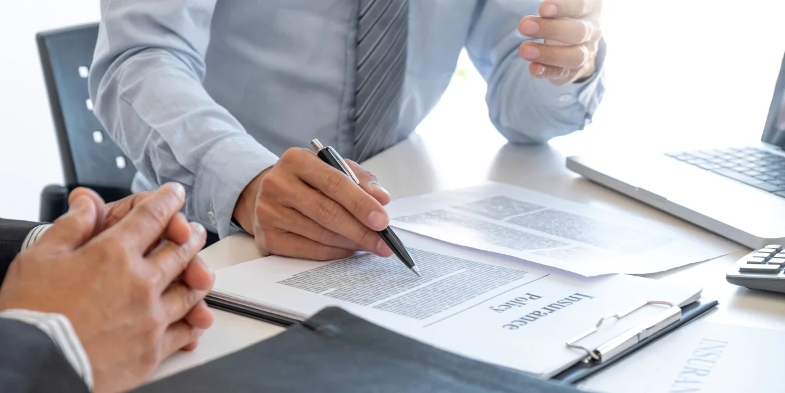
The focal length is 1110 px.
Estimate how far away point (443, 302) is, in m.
0.749
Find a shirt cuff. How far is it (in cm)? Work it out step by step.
Position in the image: (227, 180)
Edges: (205, 221), (250, 136)
Apparent size = sqrt((250 - 205)**2 + (221 - 136)**2) = 96 px
Physical size ~ 8.2 cm
Depth = focal length * physical size / apparent size = 1110 * 8.2 / 96 = 94.8 cm
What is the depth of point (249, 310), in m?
0.747
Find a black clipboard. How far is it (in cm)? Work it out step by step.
Position in the image: (574, 370)
Edges: (205, 299), (708, 311)
Apparent size = sqrt((708 - 205)**2 + (311 - 299)**2) = 503 px
Physical size ~ 32.7 cm
Depth = focal length * physical size / apparent size = 1110 * 32.7 / 503 = 72.2 cm
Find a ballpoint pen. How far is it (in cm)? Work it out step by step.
Position in the image: (383, 233)
Edges: (317, 139), (420, 276)
Apparent size = sqrt((420 - 317)**2 + (276 - 139)**2) = 171 px
Physical size ~ 13.3 cm
Depth = focal length * physical size / apparent size = 1110 * 13.3 / 171 = 86.3 cm
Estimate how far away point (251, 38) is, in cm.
117.9
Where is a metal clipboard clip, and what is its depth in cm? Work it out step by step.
Position in the image: (628, 334)
Edges: (570, 347), (680, 308)
Apparent size = sqrt((680 - 570)**2 + (347 - 308)**2) = 117 px
Physical size ~ 7.5 cm
Depth = focal length * physical size / apparent size = 1110 * 7.5 / 117 = 71.2 cm
